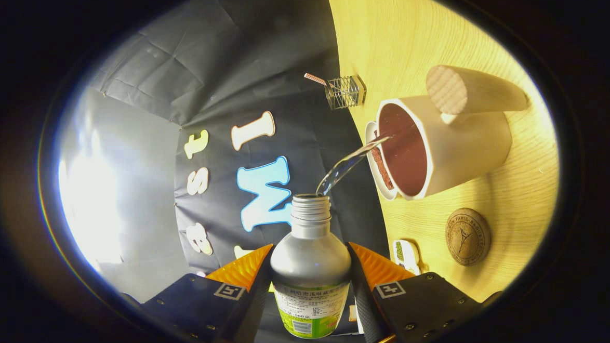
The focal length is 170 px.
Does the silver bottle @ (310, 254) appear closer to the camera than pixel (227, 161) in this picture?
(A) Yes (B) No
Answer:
A
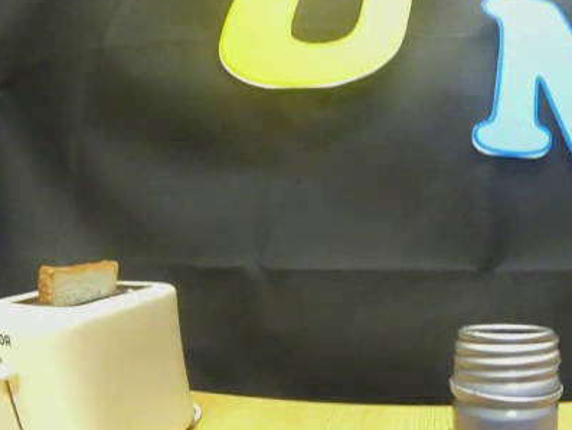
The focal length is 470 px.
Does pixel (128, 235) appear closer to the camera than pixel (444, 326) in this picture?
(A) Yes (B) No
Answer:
B
